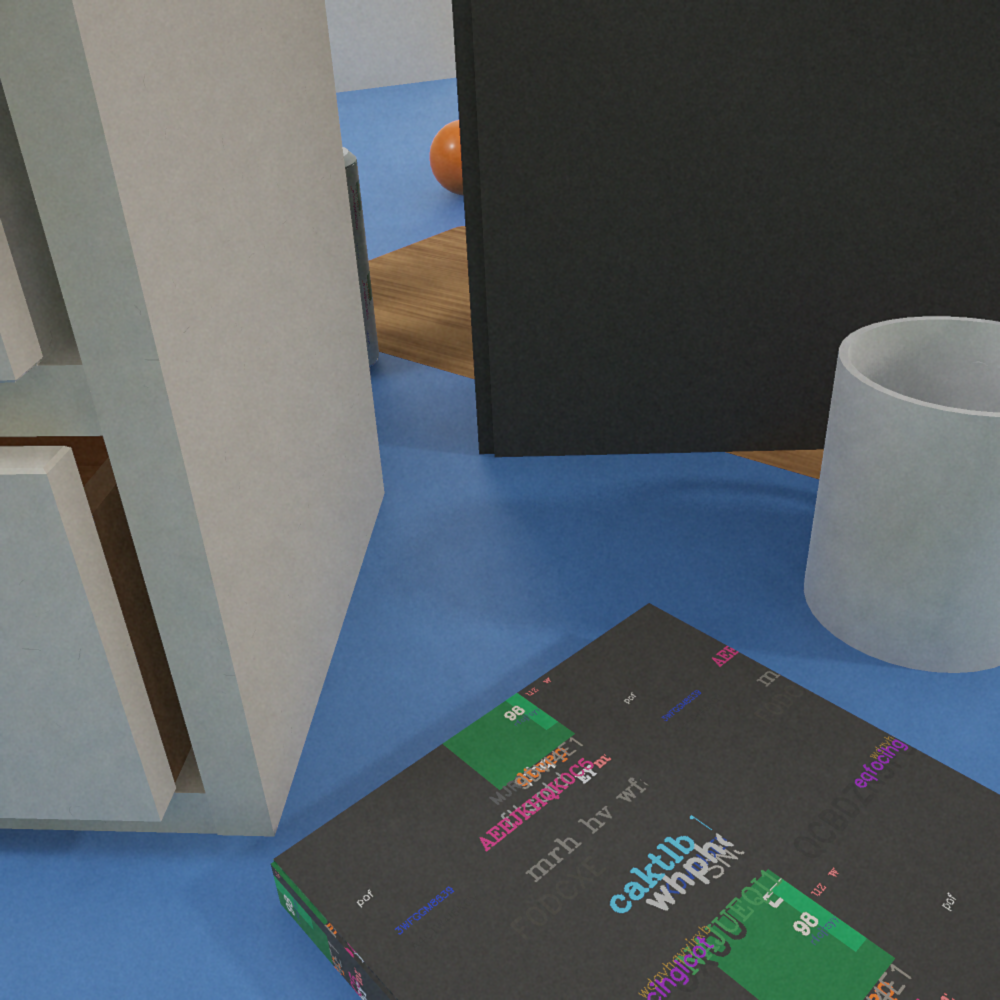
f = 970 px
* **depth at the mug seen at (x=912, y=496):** 30.5 cm
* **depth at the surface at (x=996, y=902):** 23.6 cm
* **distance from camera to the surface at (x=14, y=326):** 19.8 cm
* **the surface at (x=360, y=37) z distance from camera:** 147.6 cm
